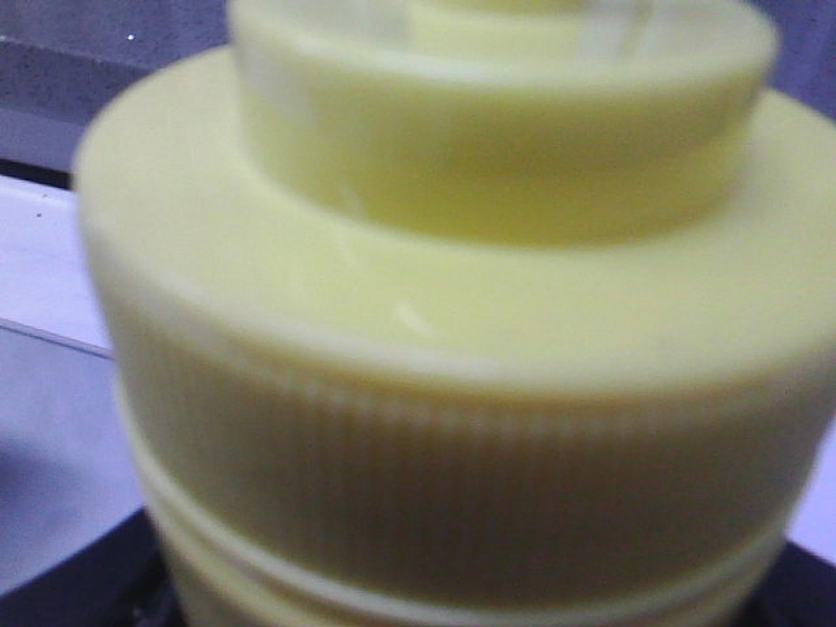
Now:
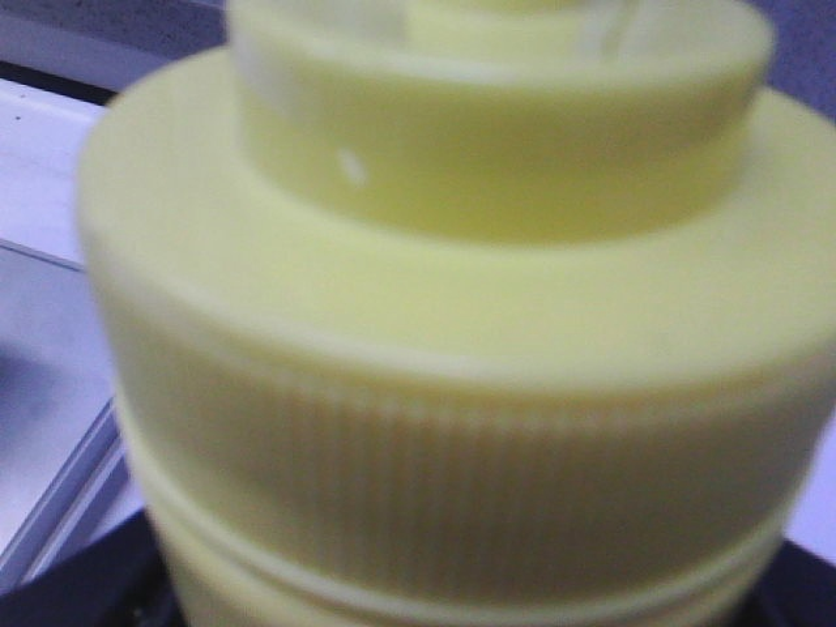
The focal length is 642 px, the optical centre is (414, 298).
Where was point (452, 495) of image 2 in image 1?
moved
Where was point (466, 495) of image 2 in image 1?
moved
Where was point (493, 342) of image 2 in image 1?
moved
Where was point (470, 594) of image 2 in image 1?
moved
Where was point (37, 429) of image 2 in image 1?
[54, 546]
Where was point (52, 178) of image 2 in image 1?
[72, 273]
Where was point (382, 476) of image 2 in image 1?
moved
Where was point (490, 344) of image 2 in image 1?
moved
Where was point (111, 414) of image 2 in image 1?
hidden
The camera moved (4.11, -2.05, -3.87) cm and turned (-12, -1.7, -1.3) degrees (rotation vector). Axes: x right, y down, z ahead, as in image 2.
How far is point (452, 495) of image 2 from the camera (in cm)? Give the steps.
In image 1: it moved, so can't triangulate
Estimated depth ≈ 7.5 cm
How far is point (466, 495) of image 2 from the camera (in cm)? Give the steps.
In image 1: it moved, so can't triangulate
Estimated depth ≈ 7.6 cm
